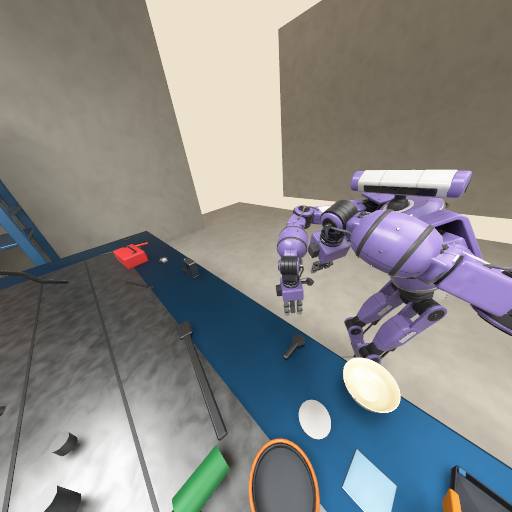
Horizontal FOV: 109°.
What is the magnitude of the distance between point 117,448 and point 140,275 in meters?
1.013

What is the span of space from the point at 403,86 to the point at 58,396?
606.1 cm

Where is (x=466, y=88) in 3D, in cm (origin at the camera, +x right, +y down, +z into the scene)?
(360.5, -286.8, 309.7)

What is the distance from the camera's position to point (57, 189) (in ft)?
9.026

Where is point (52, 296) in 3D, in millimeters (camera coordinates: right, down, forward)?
(-1356, 270, 1205)

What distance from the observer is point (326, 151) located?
5064 mm

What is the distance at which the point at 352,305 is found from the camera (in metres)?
2.014

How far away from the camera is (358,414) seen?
0.532 m

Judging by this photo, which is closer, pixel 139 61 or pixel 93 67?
pixel 93 67

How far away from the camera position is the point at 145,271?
137.0 centimetres

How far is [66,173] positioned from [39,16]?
1795 millimetres

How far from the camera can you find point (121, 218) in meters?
3.411

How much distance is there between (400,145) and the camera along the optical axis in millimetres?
3965

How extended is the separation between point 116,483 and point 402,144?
580.4 cm

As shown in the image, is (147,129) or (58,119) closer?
(58,119)

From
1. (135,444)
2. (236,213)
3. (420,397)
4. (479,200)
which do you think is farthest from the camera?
(236,213)

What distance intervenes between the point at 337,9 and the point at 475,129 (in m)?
3.674

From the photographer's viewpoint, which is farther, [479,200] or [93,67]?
[479,200]

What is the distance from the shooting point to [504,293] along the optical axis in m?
0.283

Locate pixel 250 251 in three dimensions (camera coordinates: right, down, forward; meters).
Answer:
(-0.102, -0.083, 3.346)

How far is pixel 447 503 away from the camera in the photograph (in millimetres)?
337

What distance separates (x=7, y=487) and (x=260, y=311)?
867 millimetres

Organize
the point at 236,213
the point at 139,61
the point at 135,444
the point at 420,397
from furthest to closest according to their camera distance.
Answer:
the point at 236,213 → the point at 139,61 → the point at 420,397 → the point at 135,444
